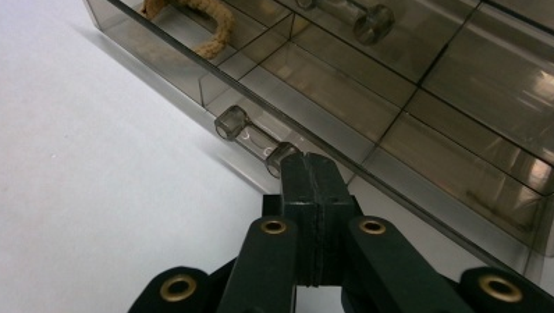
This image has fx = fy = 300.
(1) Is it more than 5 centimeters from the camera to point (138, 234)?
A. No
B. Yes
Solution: B.
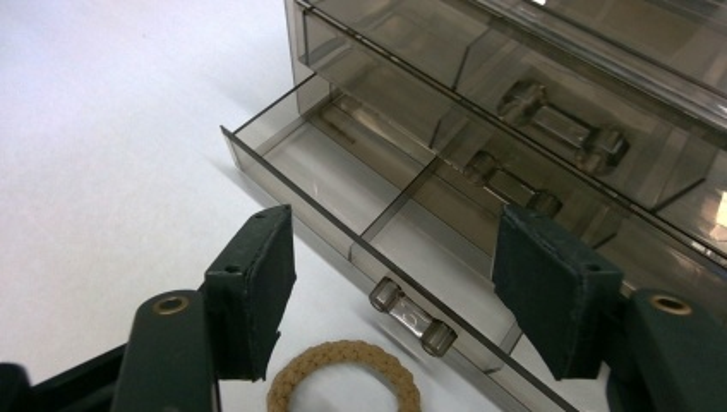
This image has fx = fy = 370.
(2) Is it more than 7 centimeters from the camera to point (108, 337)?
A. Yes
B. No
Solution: A.
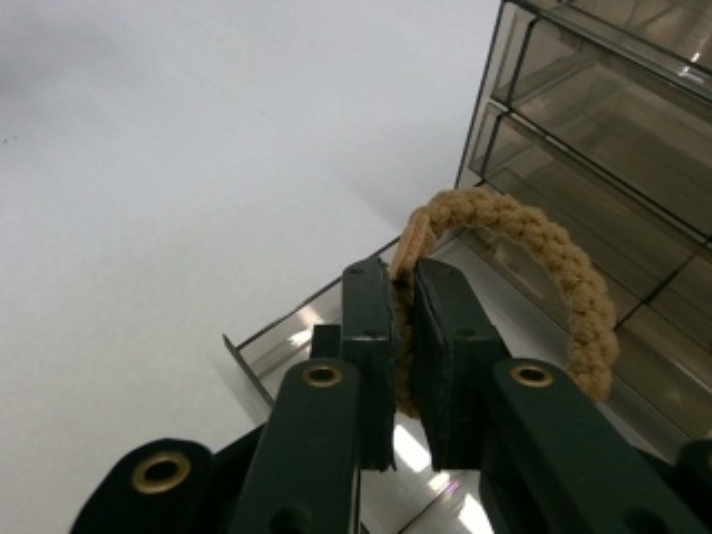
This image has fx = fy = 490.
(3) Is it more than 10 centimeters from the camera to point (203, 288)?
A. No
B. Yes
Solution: B.
